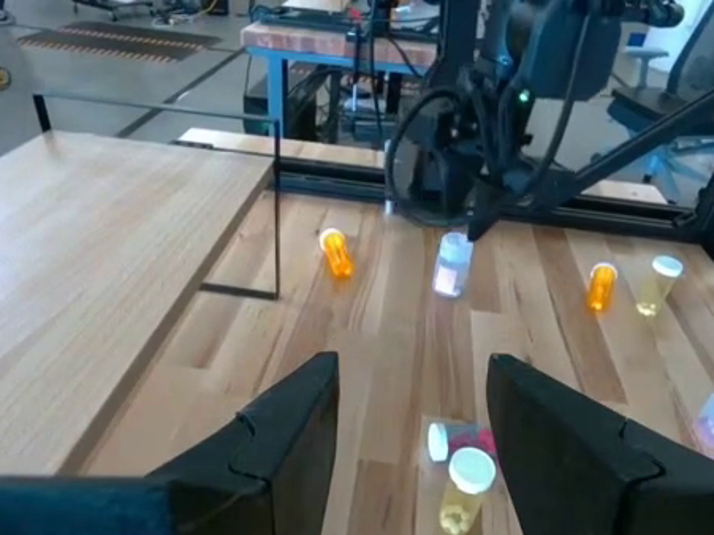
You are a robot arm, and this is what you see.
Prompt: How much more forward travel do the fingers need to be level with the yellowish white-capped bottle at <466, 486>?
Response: 14.3 cm more.

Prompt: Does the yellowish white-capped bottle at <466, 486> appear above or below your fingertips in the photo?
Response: The yellowish white-capped bottle at <466, 486> appears below the fingertips in the photo.

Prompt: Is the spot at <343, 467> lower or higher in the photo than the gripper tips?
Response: The spot at <343, 467> is lower in the photo.

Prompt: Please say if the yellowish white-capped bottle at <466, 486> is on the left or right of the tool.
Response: Right, I think.

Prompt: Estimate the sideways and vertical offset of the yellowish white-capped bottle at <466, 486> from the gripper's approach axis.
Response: You'd move 4.2 cm to the right and 15.3 cm down.

